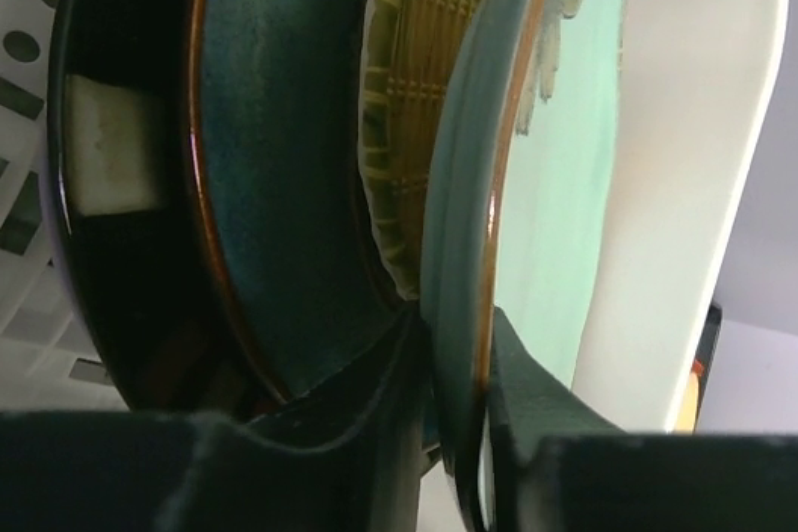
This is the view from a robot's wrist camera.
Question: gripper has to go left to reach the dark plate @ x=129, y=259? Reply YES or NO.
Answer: YES

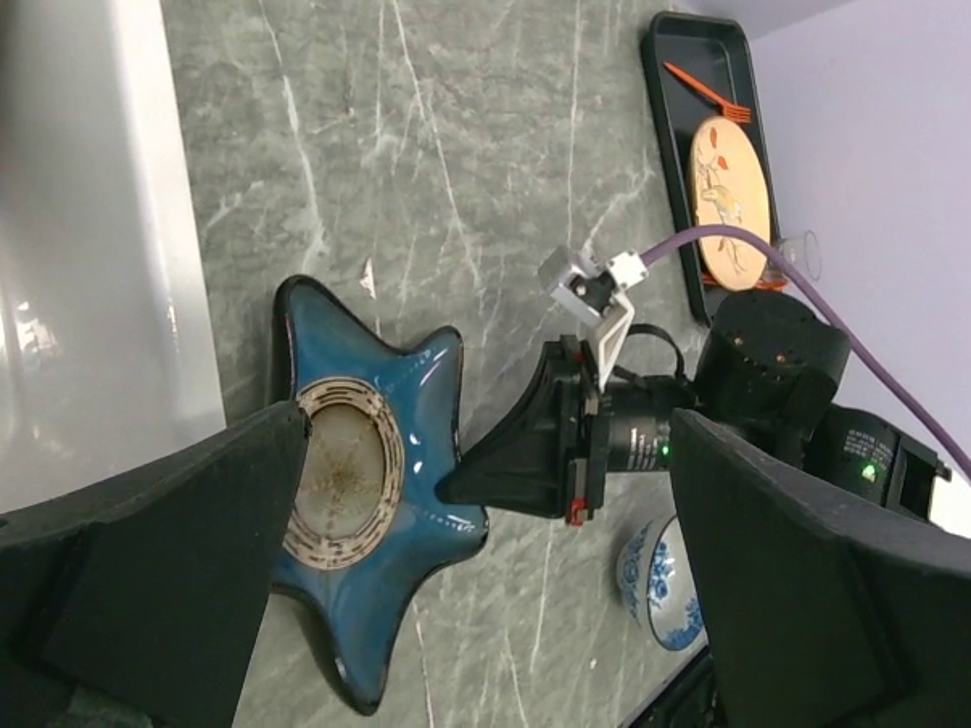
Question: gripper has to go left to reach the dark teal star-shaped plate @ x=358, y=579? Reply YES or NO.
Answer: YES

